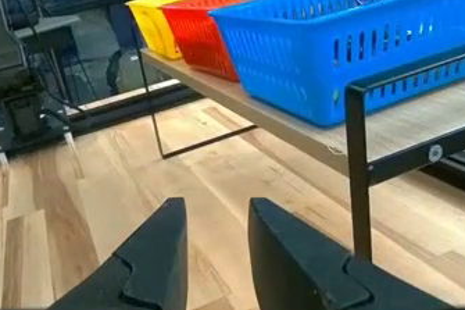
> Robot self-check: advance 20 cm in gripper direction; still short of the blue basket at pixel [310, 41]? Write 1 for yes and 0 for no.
0
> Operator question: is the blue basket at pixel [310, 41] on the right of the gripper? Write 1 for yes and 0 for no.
1
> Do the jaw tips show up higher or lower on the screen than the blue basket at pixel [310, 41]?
lower
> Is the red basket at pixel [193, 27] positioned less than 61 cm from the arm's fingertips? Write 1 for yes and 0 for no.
1
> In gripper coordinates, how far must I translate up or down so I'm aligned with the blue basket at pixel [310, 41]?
up by 2.7 cm
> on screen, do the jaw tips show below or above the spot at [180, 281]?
above
